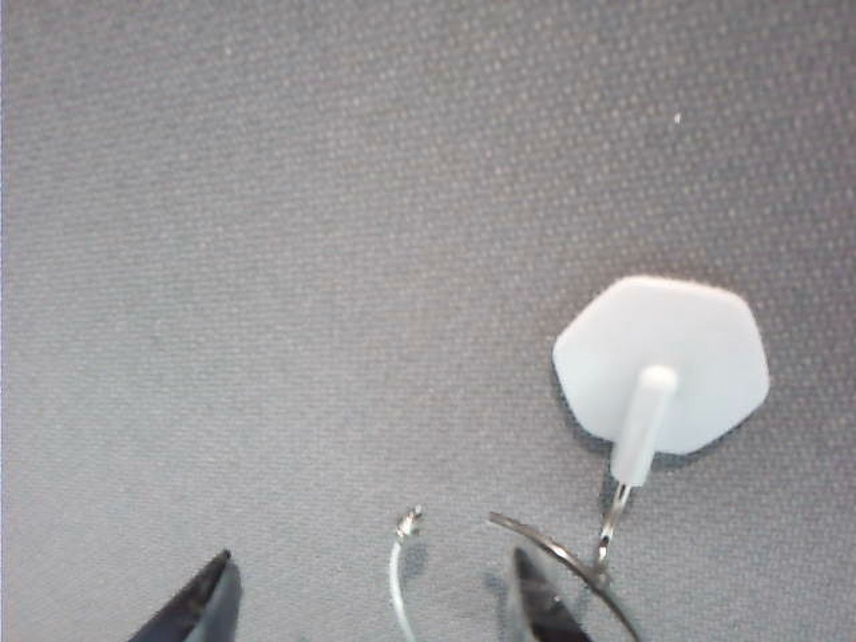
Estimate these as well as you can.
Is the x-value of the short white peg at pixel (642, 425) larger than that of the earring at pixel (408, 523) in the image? yes
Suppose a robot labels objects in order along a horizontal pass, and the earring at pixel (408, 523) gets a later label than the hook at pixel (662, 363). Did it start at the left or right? right
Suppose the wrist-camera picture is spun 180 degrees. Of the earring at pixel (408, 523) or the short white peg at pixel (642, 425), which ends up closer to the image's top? the earring
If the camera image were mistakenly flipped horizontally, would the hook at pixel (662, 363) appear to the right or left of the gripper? left
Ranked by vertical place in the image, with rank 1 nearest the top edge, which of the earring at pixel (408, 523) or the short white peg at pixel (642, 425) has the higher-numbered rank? the earring
